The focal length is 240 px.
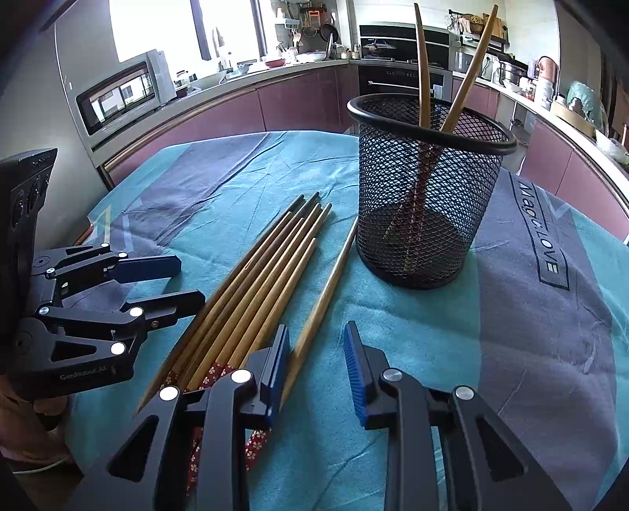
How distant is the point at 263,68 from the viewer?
48.30 inches

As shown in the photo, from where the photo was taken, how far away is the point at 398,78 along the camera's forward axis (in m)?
1.507

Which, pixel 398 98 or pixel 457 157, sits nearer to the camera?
pixel 457 157

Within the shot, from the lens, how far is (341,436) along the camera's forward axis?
9.5 centimetres

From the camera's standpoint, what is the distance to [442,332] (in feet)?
0.402

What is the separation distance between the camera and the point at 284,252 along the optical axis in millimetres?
165

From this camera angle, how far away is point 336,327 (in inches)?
5.23

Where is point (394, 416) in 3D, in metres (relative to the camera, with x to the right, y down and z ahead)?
(0.024, 0.045, 0.063)

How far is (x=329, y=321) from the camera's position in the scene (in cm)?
13.6

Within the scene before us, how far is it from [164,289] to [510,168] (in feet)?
6.054

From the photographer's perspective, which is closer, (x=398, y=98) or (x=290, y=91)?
(x=398, y=98)

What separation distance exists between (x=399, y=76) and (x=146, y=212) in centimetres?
225.8

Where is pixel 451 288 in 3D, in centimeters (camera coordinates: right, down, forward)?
(8.8, 1.0, 14.0)

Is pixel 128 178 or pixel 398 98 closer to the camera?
pixel 398 98

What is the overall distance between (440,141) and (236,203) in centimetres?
19.3

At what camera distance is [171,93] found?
621 mm

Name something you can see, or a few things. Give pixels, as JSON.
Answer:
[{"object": "black mesh holder", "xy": [428, 204]}, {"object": "microwave", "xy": [122, 94]}]

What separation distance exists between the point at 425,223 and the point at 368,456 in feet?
0.382
